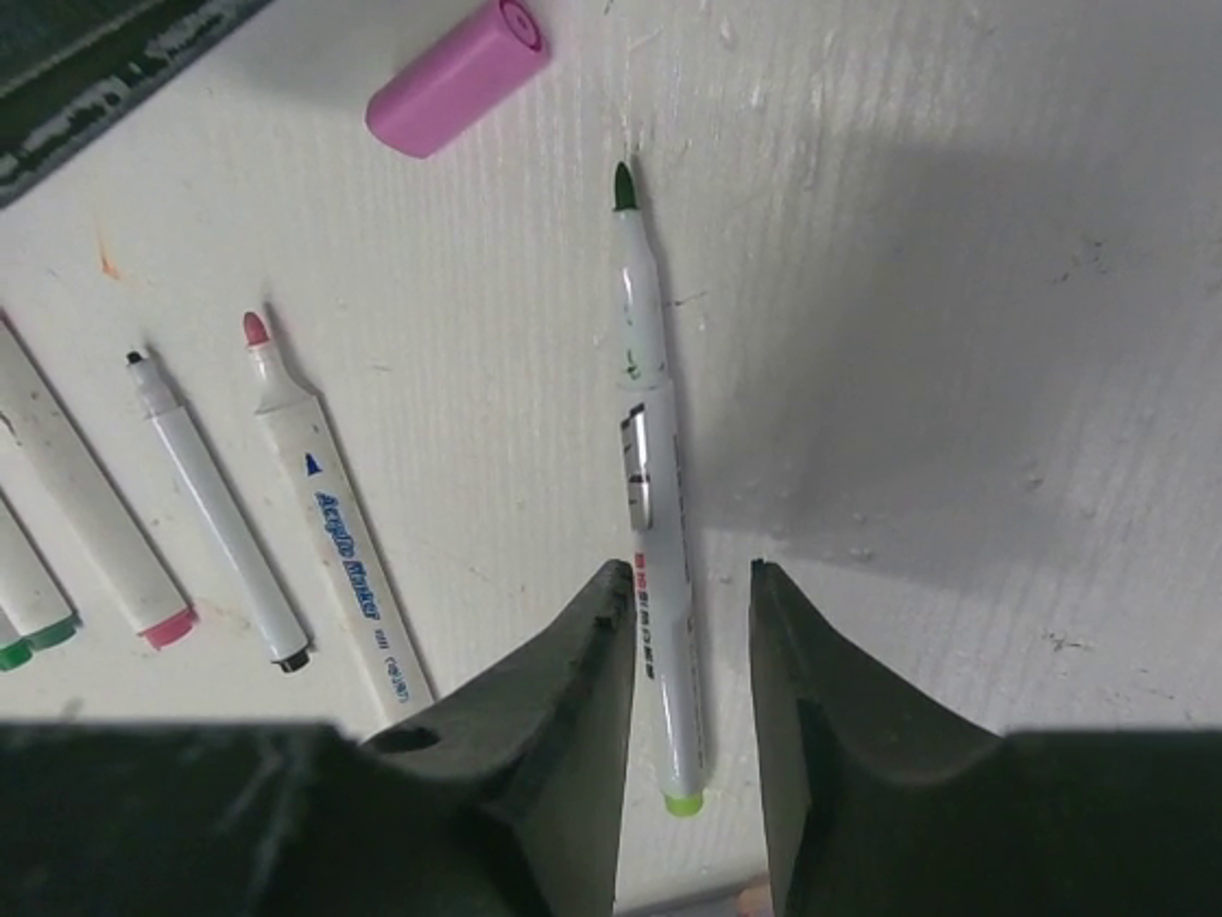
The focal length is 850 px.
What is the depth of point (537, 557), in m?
0.180
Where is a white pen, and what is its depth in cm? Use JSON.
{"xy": [647, 389], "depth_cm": 14.5}
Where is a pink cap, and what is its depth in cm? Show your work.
Location: (492, 51)
Edges: (382, 141), (533, 20)
Size in the image = √((533 − 382)² + (141 − 20)²) = 193 px
Physical size ≈ 3.2 cm
Distance from the camera = focal length × physical size ÷ size in the image = 850 × 3.2 ÷ 193 = 14.1 cm
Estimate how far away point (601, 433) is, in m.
0.162
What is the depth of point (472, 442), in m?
0.173
